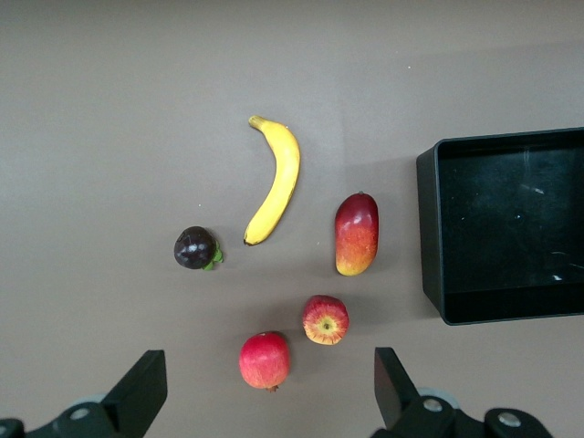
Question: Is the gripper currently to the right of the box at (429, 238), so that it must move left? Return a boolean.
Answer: false

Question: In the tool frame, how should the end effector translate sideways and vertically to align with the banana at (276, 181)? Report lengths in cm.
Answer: left 1.6, up 9.2

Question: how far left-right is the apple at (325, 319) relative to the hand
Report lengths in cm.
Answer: right 5.3

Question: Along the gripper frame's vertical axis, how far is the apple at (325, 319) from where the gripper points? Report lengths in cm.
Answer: down 10.4

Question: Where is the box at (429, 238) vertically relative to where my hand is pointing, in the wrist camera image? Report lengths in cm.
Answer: up 1.2

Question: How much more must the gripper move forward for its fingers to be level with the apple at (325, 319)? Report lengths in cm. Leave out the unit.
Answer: 32.7

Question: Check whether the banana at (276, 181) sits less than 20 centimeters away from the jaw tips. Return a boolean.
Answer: false

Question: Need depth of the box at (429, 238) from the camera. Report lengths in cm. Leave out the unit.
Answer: 49.2

